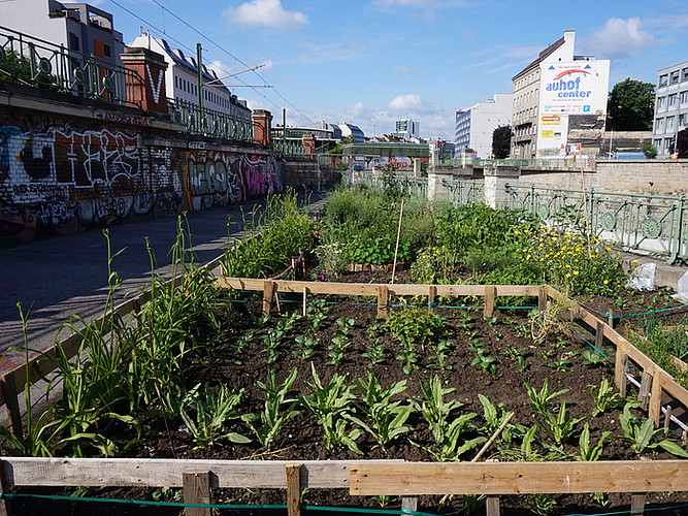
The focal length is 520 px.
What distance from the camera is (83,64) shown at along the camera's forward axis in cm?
1423

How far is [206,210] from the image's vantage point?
22422 millimetres

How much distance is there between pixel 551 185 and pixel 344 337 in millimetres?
42435

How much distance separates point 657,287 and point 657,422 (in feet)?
13.2

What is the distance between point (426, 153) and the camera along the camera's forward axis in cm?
4731

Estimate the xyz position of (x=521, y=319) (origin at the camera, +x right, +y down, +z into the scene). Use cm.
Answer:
(203, 70, 594)

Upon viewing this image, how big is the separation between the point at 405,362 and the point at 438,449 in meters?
1.45

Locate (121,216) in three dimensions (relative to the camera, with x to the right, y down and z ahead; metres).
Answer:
(-6.79, -1.27, 15.80)

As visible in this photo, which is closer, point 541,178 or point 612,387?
point 612,387

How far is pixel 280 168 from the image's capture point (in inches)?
1375

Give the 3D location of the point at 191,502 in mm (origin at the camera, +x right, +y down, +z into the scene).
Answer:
(-736, 1176, 2500)

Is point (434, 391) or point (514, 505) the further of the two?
point (434, 391)

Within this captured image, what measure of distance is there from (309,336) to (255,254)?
2.47 metres

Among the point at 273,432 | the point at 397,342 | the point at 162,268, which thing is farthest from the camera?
the point at 162,268

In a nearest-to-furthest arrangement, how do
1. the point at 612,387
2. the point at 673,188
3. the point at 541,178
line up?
the point at 612,387, the point at 673,188, the point at 541,178

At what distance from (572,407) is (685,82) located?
78949 millimetres

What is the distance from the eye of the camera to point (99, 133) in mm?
14609

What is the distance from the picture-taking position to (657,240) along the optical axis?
348 inches

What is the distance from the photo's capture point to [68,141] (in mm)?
13266

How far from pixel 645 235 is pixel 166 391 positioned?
7.76 metres

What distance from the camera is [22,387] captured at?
333 cm

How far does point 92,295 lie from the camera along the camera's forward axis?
7.51m

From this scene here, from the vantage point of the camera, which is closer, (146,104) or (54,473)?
(54,473)
